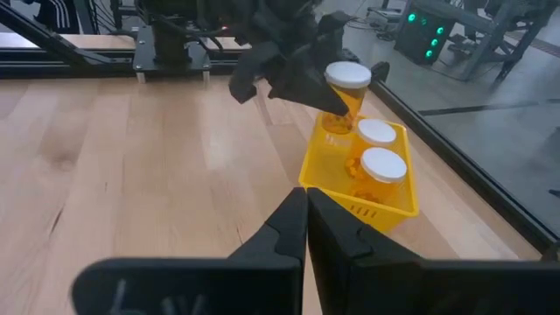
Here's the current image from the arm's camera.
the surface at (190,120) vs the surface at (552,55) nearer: surface at (190,120)
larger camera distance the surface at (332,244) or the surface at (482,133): surface at (482,133)
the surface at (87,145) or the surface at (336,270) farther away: surface at (87,145)
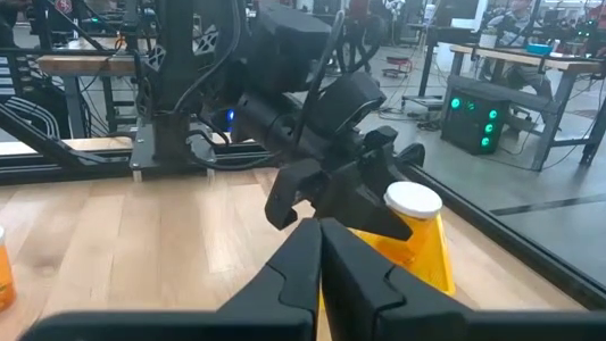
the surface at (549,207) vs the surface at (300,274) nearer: surface at (300,274)
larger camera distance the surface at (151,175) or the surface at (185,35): surface at (151,175)
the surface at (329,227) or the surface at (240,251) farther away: surface at (240,251)
